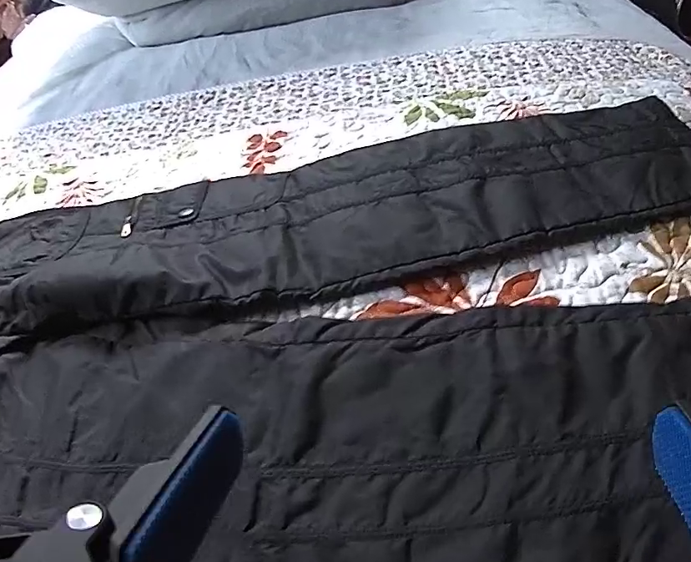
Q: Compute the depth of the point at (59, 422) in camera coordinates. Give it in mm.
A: 355
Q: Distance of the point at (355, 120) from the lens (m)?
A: 0.62
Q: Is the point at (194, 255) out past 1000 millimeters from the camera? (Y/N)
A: N
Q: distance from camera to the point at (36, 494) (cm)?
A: 31
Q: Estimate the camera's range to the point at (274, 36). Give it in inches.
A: 36
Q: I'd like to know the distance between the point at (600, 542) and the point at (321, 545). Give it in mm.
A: 159
